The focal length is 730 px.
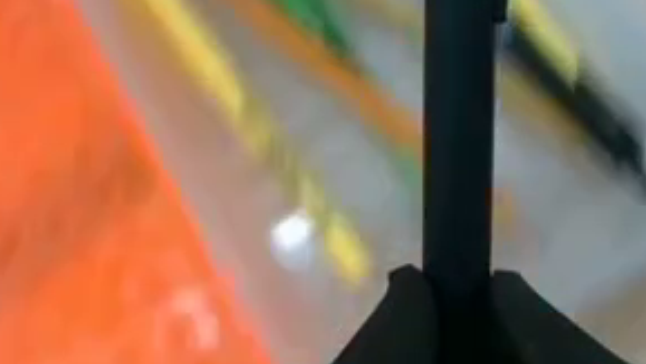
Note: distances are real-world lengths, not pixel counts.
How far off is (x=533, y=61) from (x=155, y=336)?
0.471 ft

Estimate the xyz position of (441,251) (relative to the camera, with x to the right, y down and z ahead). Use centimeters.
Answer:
(1.6, 0.9, 9.7)

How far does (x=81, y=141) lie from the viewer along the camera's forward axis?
0.245 meters

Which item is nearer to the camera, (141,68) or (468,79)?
(468,79)

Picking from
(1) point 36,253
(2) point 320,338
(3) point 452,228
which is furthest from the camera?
(1) point 36,253

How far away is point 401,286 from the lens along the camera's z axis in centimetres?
10.0

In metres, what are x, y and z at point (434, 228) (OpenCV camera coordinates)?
(0.015, 0.006, 0.098)

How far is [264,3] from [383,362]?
0.608ft

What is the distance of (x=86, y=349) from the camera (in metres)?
0.230

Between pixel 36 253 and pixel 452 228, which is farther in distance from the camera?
pixel 36 253

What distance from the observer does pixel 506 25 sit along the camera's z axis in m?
0.224

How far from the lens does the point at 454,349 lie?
79mm

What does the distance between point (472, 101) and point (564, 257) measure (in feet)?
0.427

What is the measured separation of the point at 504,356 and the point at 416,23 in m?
0.170

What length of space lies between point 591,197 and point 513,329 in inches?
5.71

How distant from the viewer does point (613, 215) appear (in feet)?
0.694

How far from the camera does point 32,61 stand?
25.5cm

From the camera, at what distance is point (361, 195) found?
22.6 cm

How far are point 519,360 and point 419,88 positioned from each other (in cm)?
16.2

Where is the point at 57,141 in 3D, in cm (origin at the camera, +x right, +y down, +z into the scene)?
(-8.6, -1.3, 24.7)

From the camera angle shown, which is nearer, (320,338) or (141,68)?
(320,338)

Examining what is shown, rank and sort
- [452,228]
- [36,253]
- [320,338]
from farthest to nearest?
[36,253] > [320,338] > [452,228]

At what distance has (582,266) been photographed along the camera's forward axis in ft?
0.691
